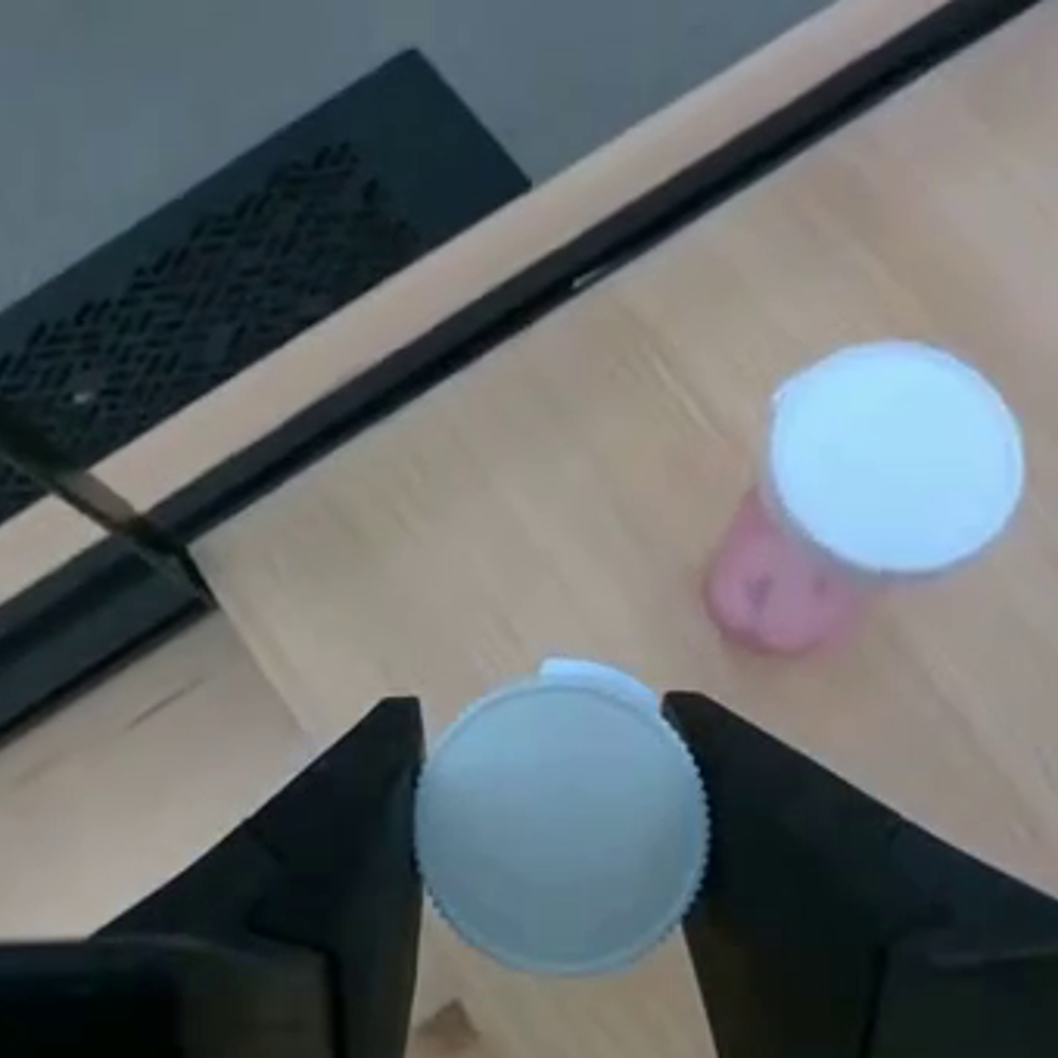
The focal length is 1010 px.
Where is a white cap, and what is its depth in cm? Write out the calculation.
Location: (891, 465)
Opposite edges: (763, 458), (1022, 458)
Apparent size = 1022 - 763 = 259 px
True size ≈ 2.6 cm
Depth = focal length * true size / apparent size = 1010 * 2.6 / 259 = 10.1 cm
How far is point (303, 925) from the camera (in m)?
0.062
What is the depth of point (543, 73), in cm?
125.4
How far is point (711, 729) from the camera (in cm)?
9.5
